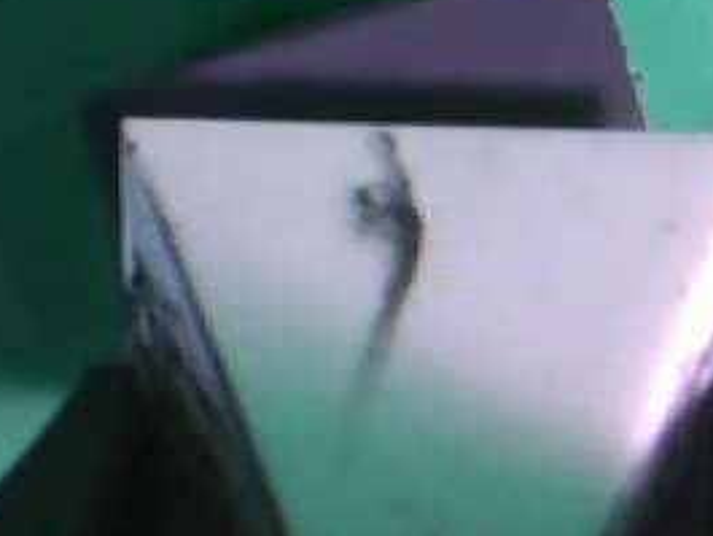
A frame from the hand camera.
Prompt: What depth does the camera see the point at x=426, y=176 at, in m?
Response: ~0.118 m

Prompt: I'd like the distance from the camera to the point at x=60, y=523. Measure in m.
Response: ~0.093 m

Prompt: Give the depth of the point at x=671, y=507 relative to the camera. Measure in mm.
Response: ~113 mm

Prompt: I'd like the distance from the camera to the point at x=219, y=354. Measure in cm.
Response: ~11.3 cm

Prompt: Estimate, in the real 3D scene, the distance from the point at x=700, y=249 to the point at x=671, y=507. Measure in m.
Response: ~0.022 m

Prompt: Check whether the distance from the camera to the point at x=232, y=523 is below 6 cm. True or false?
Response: False

